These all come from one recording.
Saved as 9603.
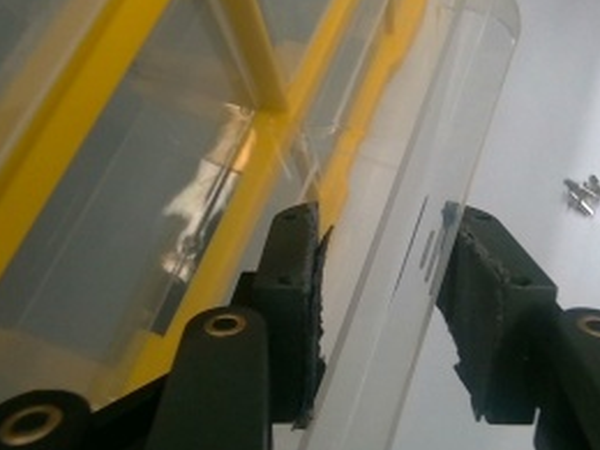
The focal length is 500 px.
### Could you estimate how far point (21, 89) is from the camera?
~85 mm

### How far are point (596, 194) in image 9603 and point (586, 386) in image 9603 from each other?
~265 mm

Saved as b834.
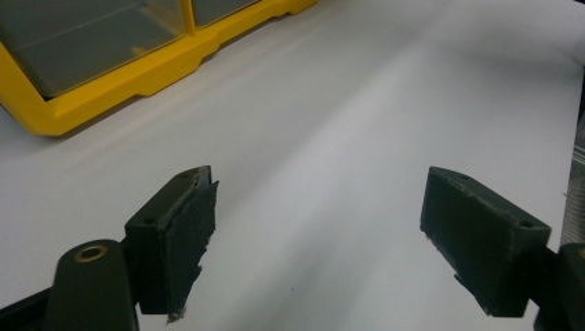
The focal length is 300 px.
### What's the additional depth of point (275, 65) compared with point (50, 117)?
~93 mm

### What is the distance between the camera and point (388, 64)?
~308 mm

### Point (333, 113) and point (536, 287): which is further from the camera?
Point (333, 113)

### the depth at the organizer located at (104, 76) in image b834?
~219 mm

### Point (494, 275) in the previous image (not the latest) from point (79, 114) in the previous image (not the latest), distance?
~76 mm

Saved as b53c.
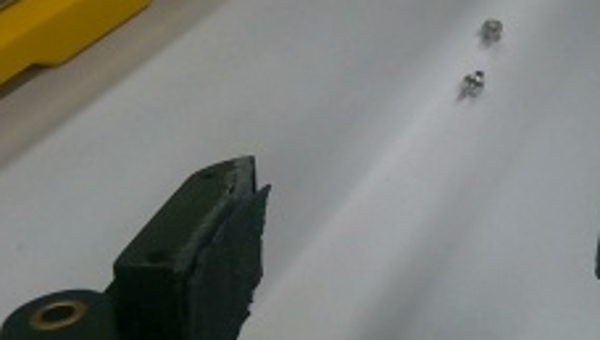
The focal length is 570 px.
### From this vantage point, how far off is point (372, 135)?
~233 mm

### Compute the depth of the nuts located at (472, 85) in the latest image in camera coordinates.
~245 mm

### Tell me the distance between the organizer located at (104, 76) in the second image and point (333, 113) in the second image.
~180 mm

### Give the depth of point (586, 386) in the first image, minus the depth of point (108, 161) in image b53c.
-174 mm

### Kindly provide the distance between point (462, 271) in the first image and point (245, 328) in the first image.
~41 mm

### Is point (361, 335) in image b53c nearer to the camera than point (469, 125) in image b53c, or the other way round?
Point (361, 335) in image b53c

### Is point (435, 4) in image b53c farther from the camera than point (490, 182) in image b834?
Yep

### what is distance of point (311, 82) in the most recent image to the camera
~250 mm

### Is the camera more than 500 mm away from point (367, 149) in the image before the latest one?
Nope

